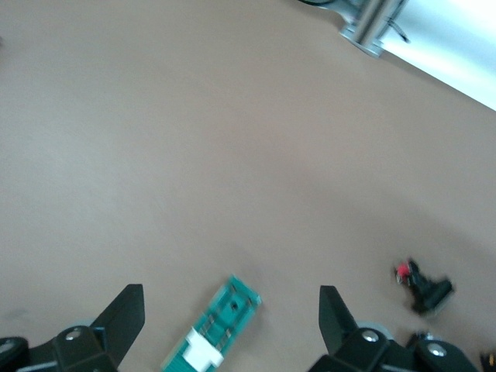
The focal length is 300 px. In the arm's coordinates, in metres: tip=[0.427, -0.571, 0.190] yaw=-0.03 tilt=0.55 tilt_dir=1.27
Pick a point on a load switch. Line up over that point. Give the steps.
Load switch: at (213, 332)
Spot straight below the gripper: (217, 315)
Offset right in the image ≈ -0.003 m
Offset up in the image ≈ -0.016 m
Image right, in the arm's axes = (cos(yaw), sin(yaw)) = (cos(-0.03), sin(-0.03)) = (1.000, -0.030)
Image up, in the arm's axes = (-sin(yaw), cos(yaw)) = (0.030, 1.000)
Move = offset right × image right + offset up × image up = -0.003 × (1.000, -0.030) + (-0.016) × (0.030, 1.000) = (-0.003, -0.016) m
New position = tip + move = (0.427, -0.571) + (-0.003, -0.016) = (0.424, -0.587) m
Length of the move = √((-0.003)² + (-0.016)²) = 0.016 m
Lined up already (within 0.02 m)? 0.016 < 0.02, so yes
